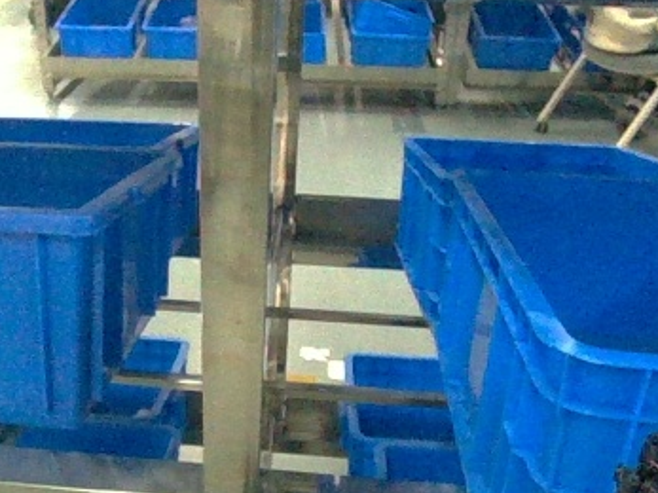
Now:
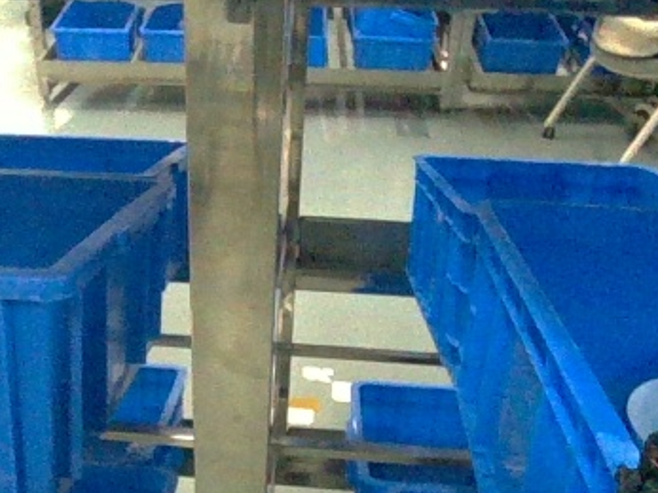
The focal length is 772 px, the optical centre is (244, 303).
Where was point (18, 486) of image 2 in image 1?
[47, 403]
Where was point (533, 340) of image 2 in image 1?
[490, 268]
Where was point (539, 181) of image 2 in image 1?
[520, 160]
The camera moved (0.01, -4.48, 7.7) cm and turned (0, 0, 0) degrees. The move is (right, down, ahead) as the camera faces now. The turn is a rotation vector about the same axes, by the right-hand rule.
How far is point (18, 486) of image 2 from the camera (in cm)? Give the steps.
In image 1: (47, 403)
Lens distortion: small
Corrected for the turn = (47, 403) rotated by (0, 0, 0) degrees = (47, 403)
Disparity in y = 403 - 486 = -83 px
Pixels from centre = 403 - 303 = 100 px
Depth = (focal length * move down - pixels from centre * move ahead) / disparity = (772 * (-4.48) - 100 * 7.7) / (-83) = (-3458.56 - 770) / (-83) = -4228.56 / (-83) = 50.9 cm
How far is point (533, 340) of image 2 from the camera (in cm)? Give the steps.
In image 1: (490, 268)
Lens distortion: small
Corrected for the turn = (490, 268) rotated by (0, 0, 0) degrees = (490, 268)
Disparity in y = 268 - 340 = -72 px
Pixels from centre = 268 - 303 = -35 px
Depth = (focal length * move down - pixels from centre * move ahead) / disparity = (772 * (-4.48) - (-35) * 7.7) / (-72) = (-3458.56 - (-269.5)) / (-72) = -3189.06 / (-72) = 44.3 cm
